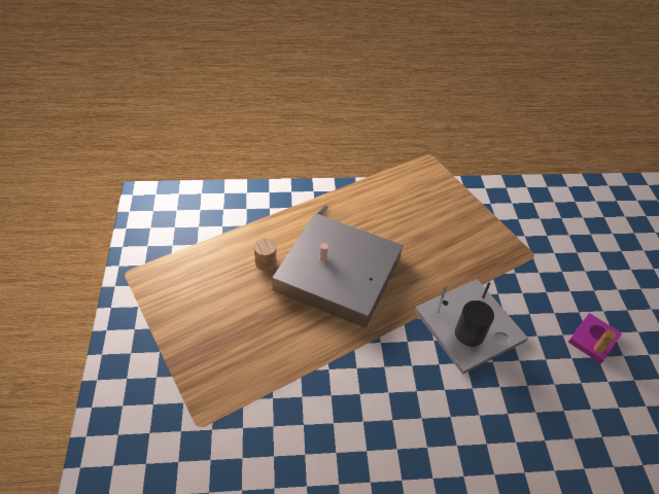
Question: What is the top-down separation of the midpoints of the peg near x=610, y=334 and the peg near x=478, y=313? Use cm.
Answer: around 18.6 cm

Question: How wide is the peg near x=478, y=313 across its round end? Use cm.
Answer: around 4.4 cm

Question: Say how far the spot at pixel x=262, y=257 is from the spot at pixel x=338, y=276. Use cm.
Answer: around 12.1 cm

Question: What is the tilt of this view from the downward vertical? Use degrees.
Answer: around 40 degrees

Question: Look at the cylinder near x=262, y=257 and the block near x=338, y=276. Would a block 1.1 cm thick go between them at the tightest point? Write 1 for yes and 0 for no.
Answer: 1

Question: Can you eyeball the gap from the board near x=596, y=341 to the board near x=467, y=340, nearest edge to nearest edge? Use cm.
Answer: around 6.2 cm

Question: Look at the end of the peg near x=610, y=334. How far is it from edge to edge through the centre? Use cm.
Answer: around 1.4 cm

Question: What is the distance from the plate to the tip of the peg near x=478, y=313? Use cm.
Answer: around 5.3 cm

